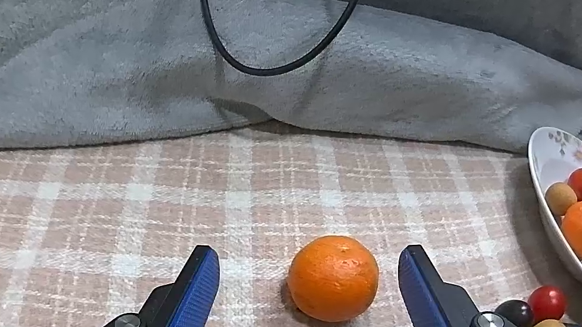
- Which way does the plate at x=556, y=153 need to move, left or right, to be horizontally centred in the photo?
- Left.
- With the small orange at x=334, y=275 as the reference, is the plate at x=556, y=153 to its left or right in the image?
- Right.
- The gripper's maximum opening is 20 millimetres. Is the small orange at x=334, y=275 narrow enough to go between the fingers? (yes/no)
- No.
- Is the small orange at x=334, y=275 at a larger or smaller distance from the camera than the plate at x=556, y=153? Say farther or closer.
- Closer.
